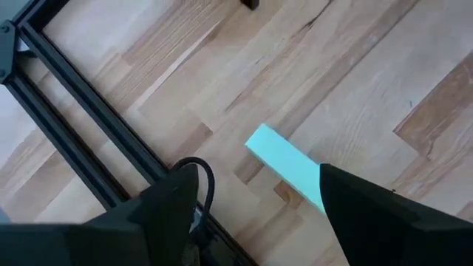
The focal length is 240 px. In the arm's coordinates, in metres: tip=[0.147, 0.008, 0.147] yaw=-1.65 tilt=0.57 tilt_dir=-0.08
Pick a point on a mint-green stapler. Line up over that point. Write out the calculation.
Mint-green stapler: at (284, 159)
Going straight down, the gripper lands at: (249, 184)
Gap right in the image ~ 0.029 m
Gap up in the image ~ 0.018 m
Image right, in the arm's axes = (cos(yaw), sin(yaw)) = (cos(-1.65), sin(-1.65)) = (-0.079, -0.997)
Image up, in the arm's axes = (-sin(yaw), cos(yaw)) = (0.997, -0.079)
Move = gap right * image right + gap up * image up = 0.029 * (-0.079, -0.997) + 0.018 * (0.997, -0.079) = (0.016, -0.030) m
New position = tip + move = (0.147, 0.008) + (0.016, -0.030) = (0.163, -0.022) m
Length of the move = sqrt(0.016**2 + (-0.030)**2) = 0.034 m
Lined up already (within 0.02 m)? 0.034 >= 0.02, so no
